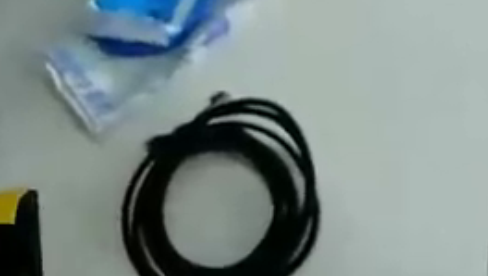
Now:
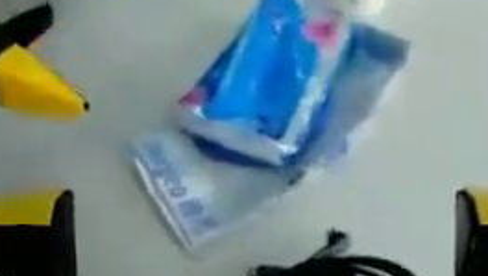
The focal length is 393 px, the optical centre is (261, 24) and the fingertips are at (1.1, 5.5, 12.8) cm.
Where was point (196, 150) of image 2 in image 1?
[99, 50]
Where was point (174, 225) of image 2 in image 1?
[81, 113]
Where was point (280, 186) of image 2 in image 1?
[169, 66]
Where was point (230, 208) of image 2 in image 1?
[128, 92]
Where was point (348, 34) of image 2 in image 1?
out of view
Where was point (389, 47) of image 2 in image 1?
out of view
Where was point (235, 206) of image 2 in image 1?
[132, 90]
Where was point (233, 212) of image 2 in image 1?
[131, 95]
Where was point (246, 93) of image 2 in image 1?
out of view
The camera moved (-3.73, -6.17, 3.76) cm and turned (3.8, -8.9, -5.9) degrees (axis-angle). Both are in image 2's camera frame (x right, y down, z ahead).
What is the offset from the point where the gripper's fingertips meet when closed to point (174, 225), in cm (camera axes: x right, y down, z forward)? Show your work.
In image 1: (81, 113)
Lens distortion: too large to triangulate
Depth by eye ≈ 22.3 cm
Right of the camera ≈ -5.5 cm
Down from the camera ≈ 12.8 cm
Offset = (right, down, depth) - fingertips = (-5.5, 12.8, 22.3) - (1.1, 5.5, 12.8) = (-6.6, 7.3, 9.5) cm
Would closing now pinch that exact spot? no
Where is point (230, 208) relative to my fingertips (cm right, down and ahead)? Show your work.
In image 1: (128, 92)
Lens distortion: too large to triangulate
Depth by eye ≈ 23.3 cm
Right of the camera ≈ -2.0 cm
Down from the camera ≈ 11.8 cm
Offset = (right, down, depth) - fingertips = (-2.0, 11.8, 23.3) - (1.1, 5.5, 12.8) = (-3.1, 6.3, 10.5) cm
Would closing now pinch that exact spot? no
